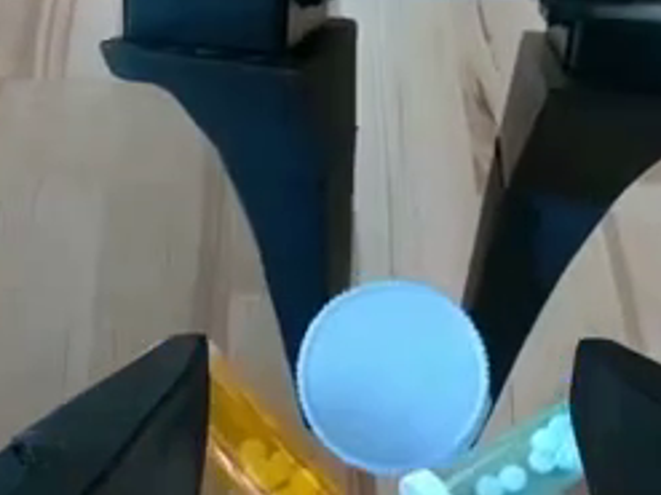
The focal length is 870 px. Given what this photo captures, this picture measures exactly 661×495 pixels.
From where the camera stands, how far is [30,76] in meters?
0.32

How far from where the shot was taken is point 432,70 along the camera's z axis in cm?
33.9

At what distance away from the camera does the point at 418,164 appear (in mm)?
319

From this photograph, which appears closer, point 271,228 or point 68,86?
point 271,228

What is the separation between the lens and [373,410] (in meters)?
0.11

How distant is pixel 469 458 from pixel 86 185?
0.16 metres

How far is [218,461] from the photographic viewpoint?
10.16 inches

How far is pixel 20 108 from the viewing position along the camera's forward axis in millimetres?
317

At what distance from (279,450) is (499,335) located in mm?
125

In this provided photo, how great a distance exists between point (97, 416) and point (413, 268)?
0.739 ft

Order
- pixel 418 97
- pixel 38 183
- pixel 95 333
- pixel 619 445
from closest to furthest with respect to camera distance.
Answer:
pixel 619 445 < pixel 95 333 < pixel 38 183 < pixel 418 97

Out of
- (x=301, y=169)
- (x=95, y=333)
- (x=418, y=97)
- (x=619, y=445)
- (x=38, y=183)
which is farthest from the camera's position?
(x=418, y=97)

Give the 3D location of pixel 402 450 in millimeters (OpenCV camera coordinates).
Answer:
(9, 26, 113)

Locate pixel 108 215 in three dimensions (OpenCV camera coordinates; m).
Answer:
(-0.077, -0.011, 0.300)

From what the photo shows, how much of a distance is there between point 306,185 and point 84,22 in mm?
241

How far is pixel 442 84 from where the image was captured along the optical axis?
1.103ft

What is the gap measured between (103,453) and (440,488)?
0.18 metres

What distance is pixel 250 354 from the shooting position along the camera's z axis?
11.10 inches

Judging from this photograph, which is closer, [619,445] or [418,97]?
[619,445]

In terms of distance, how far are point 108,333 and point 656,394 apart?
22.1 cm

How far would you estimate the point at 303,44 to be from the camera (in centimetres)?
12.9

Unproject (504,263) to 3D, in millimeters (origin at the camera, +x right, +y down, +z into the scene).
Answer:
(27, 2, 137)

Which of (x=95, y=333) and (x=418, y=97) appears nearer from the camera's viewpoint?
(x=95, y=333)
